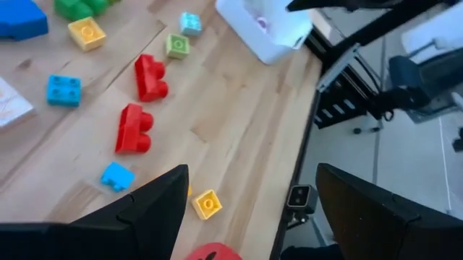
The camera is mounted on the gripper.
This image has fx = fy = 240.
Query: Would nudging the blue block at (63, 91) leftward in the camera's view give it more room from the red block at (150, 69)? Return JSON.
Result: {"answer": "yes"}
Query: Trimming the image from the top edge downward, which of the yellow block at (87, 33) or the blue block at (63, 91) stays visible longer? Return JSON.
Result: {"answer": "the blue block"}
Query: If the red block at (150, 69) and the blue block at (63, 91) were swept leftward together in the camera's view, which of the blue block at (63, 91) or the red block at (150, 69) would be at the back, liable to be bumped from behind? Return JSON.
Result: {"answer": "the red block"}
